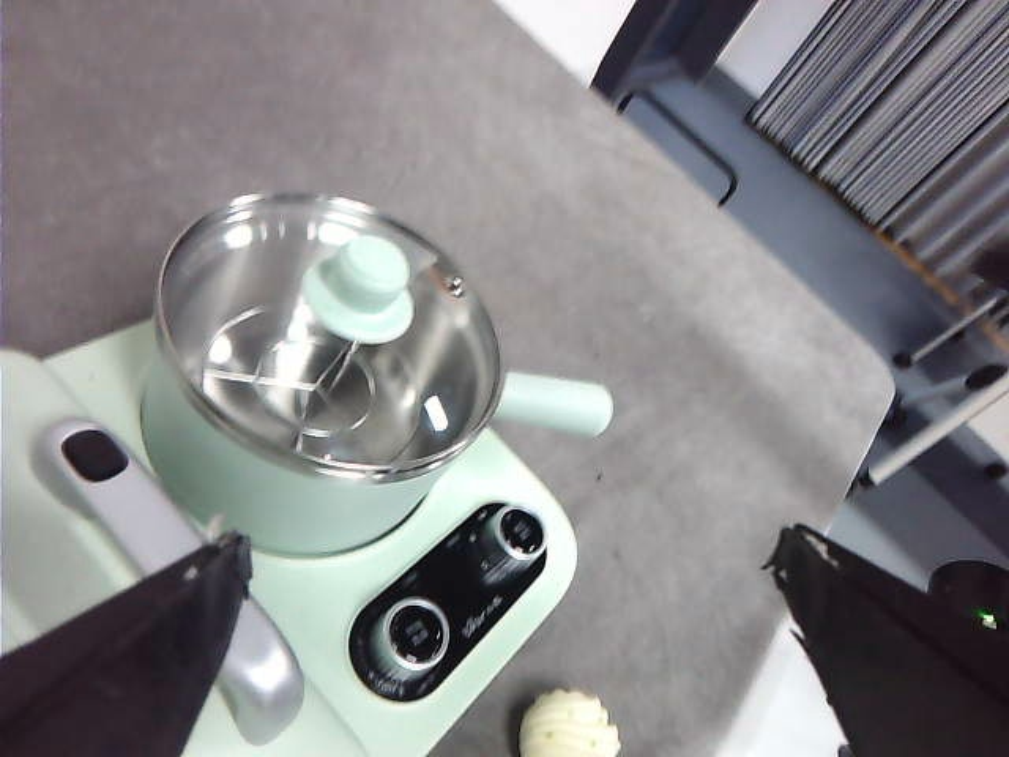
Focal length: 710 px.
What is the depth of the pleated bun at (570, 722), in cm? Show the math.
Physical size: about 5.3 cm
Opposite edges: (521, 722), (614, 722)
Apparent size = 614 - 521 = 93 px
Depth = focal length * physical size / apparent size = 710 * 5.3 / 93 = 40.5 cm
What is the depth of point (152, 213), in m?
0.497
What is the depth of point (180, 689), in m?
0.102
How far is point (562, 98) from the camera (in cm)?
88.3
